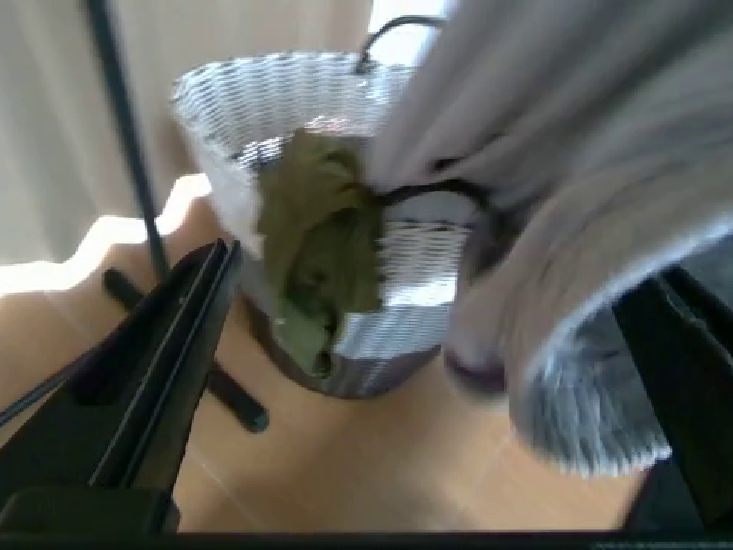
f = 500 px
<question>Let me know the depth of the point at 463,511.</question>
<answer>815 mm</answer>
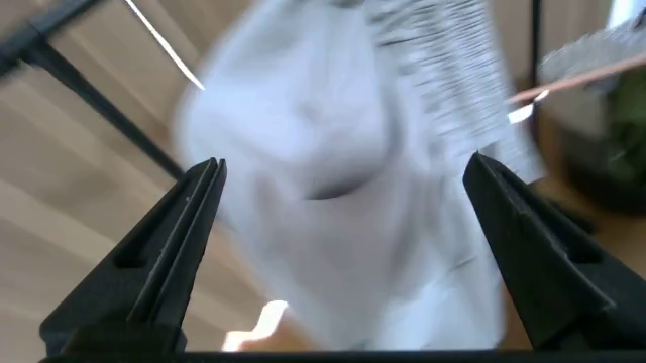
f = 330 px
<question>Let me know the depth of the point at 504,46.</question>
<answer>1069 mm</answer>
